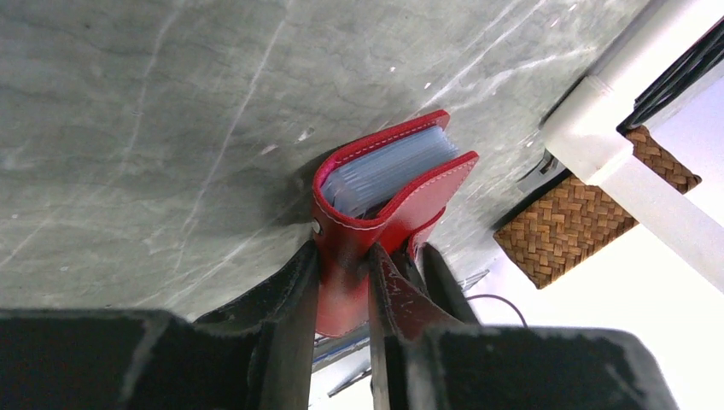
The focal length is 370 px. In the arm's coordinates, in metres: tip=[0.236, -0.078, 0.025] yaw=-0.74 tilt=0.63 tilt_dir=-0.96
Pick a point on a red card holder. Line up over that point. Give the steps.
Red card holder: pixel (403, 222)
Going straight down, the gripper lands at: (317, 212)
Offset right in the image: about 0.022 m
Offset up in the image: about 0.013 m, ignoring height (the point only appears below the landing spot because of the viewpoint)
Image right, in the arm's axes = (cos(yaw), sin(yaw)) = (cos(-0.74), sin(-0.74)) = (0.738, -0.674)
Image up, in the arm's axes = (-sin(yaw), cos(yaw)) = (0.674, 0.738)
Move = offset right * image right + offset up * image up = 0.022 * (0.738, -0.674) + 0.013 * (0.674, 0.738) = (0.025, -0.005) m
New position = tip + move = (0.236, -0.078) + (0.025, -0.005) = (0.261, -0.083) m
Length of the move = sqrt(0.025^2 + (-0.005)^2) = 0.025 m
Lined up already (within 0.02 m)? 0.025 >= 0.02, so no
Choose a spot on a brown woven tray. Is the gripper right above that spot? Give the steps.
Brown woven tray: pixel (574, 219)
Going straight down, the gripper lands at: (317, 212)
Offset right in the image: about 0.265 m
Offset up in the image: about -0.202 m
Image right, in the arm's axes = (cos(yaw), sin(yaw)) = (cos(-0.74), sin(-0.74)) = (0.738, -0.674)
Image up, in the arm's axes = (-sin(yaw), cos(yaw)) = (0.674, 0.738)
Move = offset right * image right + offset up * image up = 0.265 * (0.738, -0.674) + (-0.202) * (0.674, 0.738) = (0.059, -0.328) m
New position = tip + move = (0.236, -0.078) + (0.059, -0.328) = (0.295, -0.406) m
Length of the move = sqrt(0.059^2 + (-0.328)^2) = 0.333 m
Lined up (within 0.02 m)? 0.333 >= 0.02, so no
